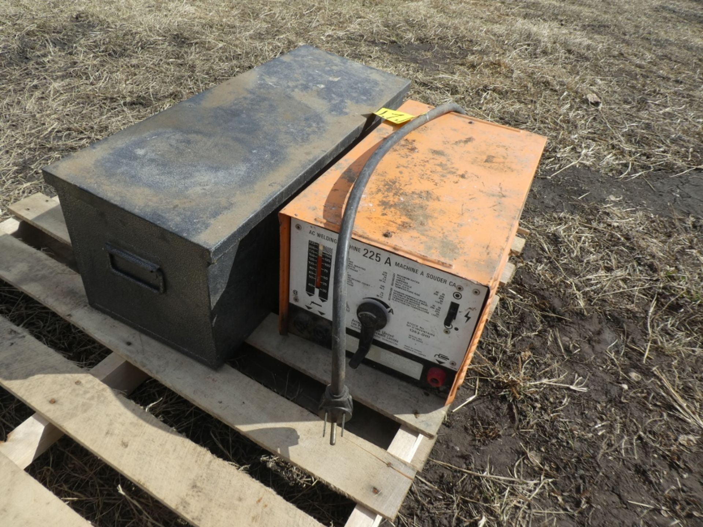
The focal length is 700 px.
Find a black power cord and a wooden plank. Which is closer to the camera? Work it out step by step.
Black power cord: at (337, 387), depth ≈ 114.3 cm
Wooden plank: at (356, 380), depth ≈ 136.5 cm
Depths: 114.3 < 136.5
Closer: black power cord
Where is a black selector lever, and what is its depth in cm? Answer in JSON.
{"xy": [368, 326], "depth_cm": 128.8}
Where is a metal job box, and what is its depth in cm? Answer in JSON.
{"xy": [209, 197], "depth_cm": 123.5}
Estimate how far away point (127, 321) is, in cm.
141.0
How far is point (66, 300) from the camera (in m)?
1.450
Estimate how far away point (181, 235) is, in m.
1.155
